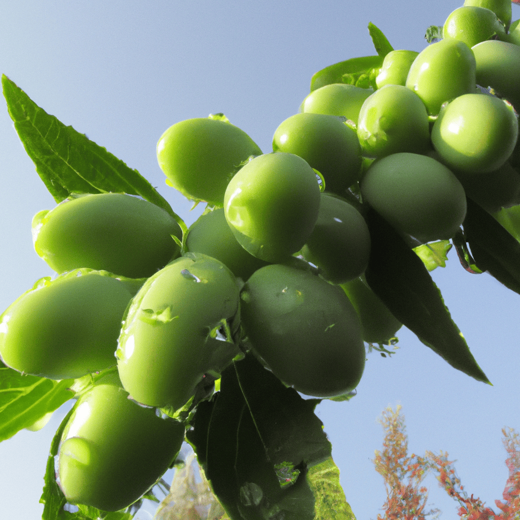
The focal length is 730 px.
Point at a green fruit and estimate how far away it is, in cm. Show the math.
Location: (178, 331)
Endpoints: (141, 403), (215, 260)
Size in pixels = √((215 - 141)² + (403 - 260)²) = 161 px
True size ≈ 2.3 cm
Distance from the camera = focal length · true size / size in pixels = 730 · 2.3 / 161 = 10.4 cm
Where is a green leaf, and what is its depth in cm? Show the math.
Location: (414, 296)
Endpoints: (366, 214), (485, 382)
Size in pixels = √((485 - 366)² + (382 - 214)²) = 206 px
True size ≈ 3.8 cm
Distance from the camera = focal length · true size / size in pixels = 730 · 3.8 / 206 = 13.5 cm
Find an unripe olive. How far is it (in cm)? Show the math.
Location: (106, 235)
Endpoints: (33, 231), (180, 237)
Size in pixels = √((180 - 33)² + (237 - 231)²) = 147 px
True size ≈ 2.4 cm
Distance from the camera = focal length · true size / size in pixels = 730 · 2.4 / 147 = 11.9 cm
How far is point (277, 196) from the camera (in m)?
0.109
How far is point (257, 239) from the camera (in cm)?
11.2
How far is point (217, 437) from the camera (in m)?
0.126
